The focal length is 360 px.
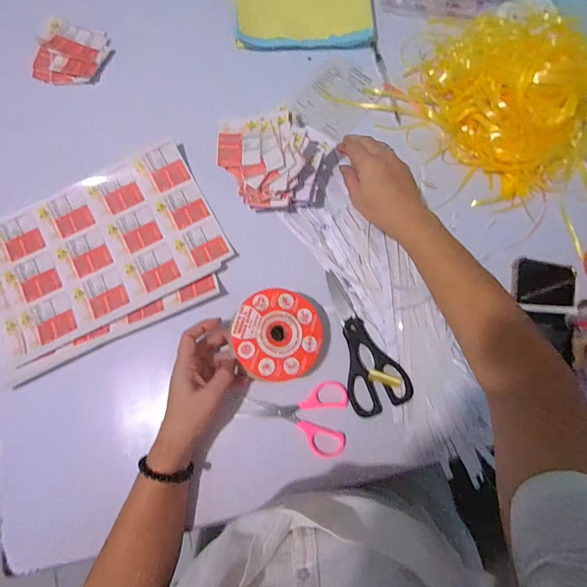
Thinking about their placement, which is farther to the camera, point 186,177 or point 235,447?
point 186,177

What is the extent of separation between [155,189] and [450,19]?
0.538 metres

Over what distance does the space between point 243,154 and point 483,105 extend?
1.102ft

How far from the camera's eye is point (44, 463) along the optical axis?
0.468m

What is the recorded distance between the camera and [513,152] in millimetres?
507

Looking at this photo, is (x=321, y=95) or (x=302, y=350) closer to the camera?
(x=302, y=350)

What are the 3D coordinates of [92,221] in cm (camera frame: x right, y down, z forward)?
(-28.7, -10.3, 52.0)

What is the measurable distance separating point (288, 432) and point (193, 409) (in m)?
0.126

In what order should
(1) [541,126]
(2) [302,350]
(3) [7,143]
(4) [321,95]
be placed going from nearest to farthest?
(2) [302,350] → (1) [541,126] → (4) [321,95] → (3) [7,143]

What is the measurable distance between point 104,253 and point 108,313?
8.8 centimetres

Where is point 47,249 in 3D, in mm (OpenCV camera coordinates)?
(-344, -62, 510)

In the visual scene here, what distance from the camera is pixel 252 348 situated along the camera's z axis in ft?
1.386

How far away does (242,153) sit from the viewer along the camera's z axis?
484mm

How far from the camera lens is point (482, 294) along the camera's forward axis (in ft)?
1.216

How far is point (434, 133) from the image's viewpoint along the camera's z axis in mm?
542

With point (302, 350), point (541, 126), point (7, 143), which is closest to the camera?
point (302, 350)

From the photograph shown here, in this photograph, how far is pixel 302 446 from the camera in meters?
0.447

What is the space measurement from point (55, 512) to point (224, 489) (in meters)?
0.226

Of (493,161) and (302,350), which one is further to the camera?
(493,161)

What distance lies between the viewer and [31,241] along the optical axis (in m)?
0.513

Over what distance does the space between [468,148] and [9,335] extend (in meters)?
0.688

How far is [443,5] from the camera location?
589 mm

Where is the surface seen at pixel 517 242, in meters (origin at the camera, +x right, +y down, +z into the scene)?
(0.311, -0.071, 0.506)
